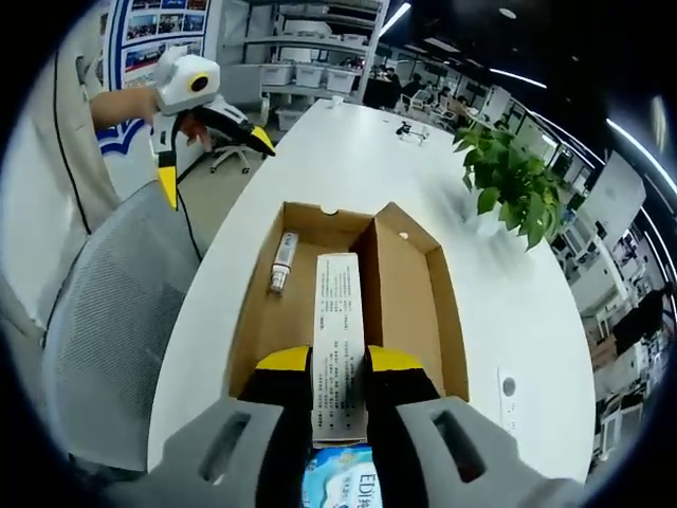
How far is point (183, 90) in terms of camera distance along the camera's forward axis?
161mm

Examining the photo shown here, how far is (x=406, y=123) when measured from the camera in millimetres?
1194

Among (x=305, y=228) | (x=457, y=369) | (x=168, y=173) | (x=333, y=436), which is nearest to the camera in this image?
(x=333, y=436)

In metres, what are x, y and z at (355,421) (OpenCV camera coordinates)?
(0.008, 0.081, 0.082)

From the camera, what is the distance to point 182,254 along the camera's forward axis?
0.32 meters

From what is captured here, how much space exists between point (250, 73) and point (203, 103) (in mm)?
2002

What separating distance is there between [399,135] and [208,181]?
1.62 meters

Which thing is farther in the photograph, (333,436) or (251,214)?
(251,214)

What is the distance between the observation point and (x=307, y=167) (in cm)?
60.0

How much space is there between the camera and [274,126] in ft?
7.33

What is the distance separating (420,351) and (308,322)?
0.17 meters

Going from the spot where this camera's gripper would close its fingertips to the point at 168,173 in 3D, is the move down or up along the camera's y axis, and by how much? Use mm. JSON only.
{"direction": "up", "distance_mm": 144}

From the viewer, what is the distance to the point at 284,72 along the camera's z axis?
5.327 ft

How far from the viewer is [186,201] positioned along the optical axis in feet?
4.85

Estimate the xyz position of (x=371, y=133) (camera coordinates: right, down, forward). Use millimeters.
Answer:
(149, -533, 917)

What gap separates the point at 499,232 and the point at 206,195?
1928mm

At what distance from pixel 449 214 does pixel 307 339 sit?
20.47 inches

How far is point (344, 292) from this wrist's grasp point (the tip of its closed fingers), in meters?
0.03

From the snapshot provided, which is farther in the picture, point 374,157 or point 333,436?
point 374,157

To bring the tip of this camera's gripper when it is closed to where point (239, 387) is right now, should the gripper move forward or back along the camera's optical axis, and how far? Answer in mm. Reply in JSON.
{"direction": "forward", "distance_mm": 61}

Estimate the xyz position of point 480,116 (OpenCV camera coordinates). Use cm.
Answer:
(382.2, -360.2, 432.3)

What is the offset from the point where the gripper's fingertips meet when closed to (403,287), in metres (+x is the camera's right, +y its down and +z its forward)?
(0.083, -0.001, 0.187)

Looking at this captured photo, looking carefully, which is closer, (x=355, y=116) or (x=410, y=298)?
(x=410, y=298)

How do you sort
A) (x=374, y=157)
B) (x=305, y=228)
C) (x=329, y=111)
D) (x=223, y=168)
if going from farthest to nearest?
(x=223, y=168), (x=329, y=111), (x=374, y=157), (x=305, y=228)

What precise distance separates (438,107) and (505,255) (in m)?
5.93

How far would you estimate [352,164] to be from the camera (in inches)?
26.13

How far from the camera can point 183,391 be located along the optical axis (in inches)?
7.97
